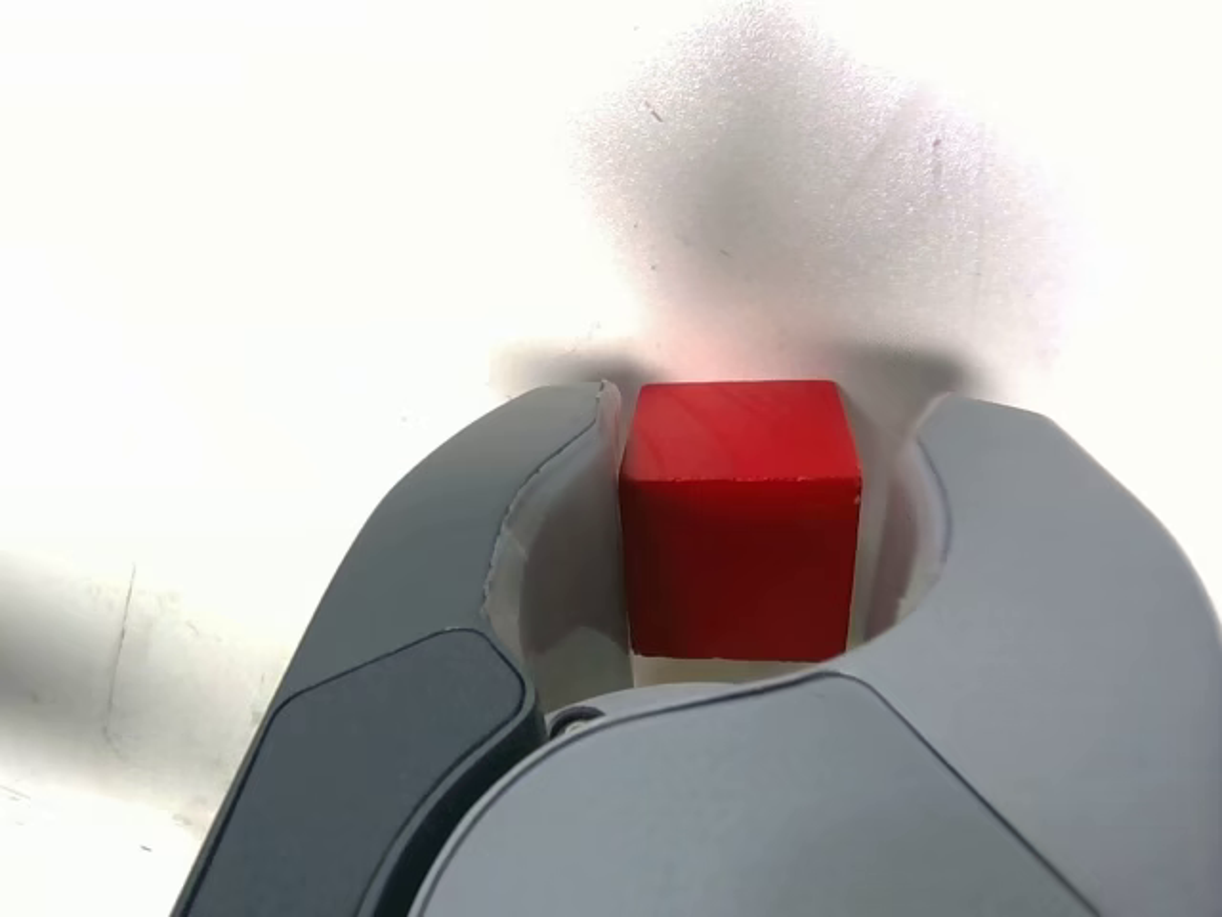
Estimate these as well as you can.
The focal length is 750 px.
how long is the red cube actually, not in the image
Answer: 53 mm
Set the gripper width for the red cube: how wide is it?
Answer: 38 mm
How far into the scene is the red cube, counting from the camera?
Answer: 120 mm
